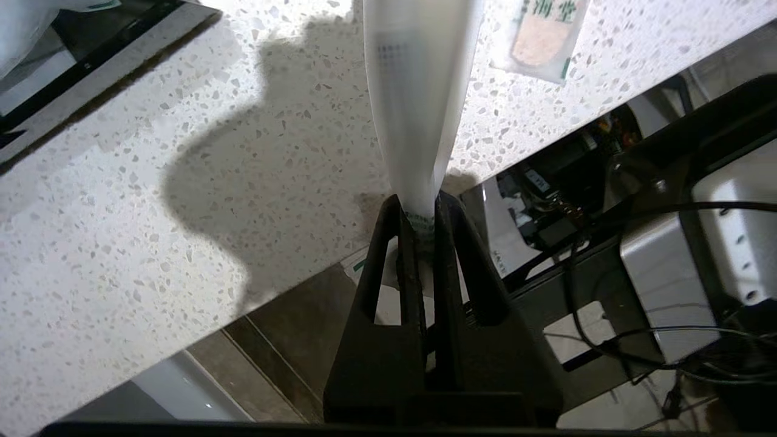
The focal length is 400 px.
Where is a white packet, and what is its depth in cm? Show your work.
Position in the image: (541, 23)
Edge pixels: (497, 23), (575, 42)
Apparent span = √((575 − 497)² + (42 − 23)²) = 80 px
Real span ≈ 3.9 cm
Depth = focal length × real span / apparent span = 400 × 3.9 / 80 = 19.5 cm
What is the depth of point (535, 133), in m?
0.21
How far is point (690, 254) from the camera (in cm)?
32.0
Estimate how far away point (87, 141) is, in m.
0.20
